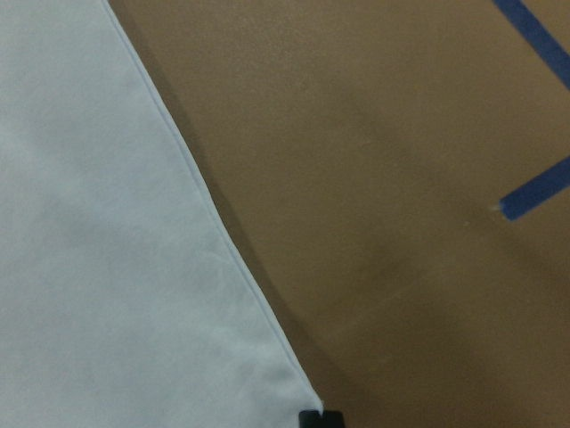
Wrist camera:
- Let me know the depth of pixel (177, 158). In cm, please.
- 19.2 cm
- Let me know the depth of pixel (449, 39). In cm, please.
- 18.6 cm
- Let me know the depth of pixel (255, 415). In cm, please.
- 16.6 cm
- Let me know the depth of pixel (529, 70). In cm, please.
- 17.8 cm
